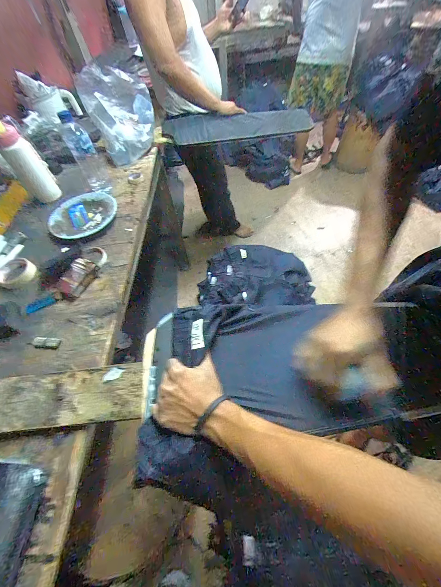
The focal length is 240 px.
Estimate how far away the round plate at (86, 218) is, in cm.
69.7
